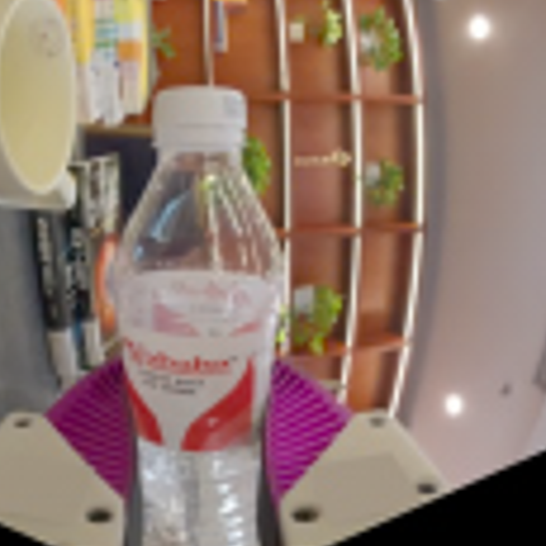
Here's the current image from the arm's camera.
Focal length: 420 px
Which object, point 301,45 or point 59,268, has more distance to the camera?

Point 301,45.

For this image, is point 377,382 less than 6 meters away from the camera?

Yes.

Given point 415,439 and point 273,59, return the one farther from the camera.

My answer is point 415,439.

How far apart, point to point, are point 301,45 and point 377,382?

2.44 meters or so.

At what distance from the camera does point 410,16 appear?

Roughly 2.17 meters.

